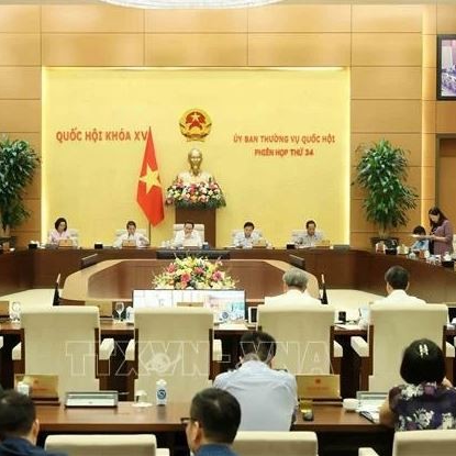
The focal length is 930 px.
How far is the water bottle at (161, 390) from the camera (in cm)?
418.8
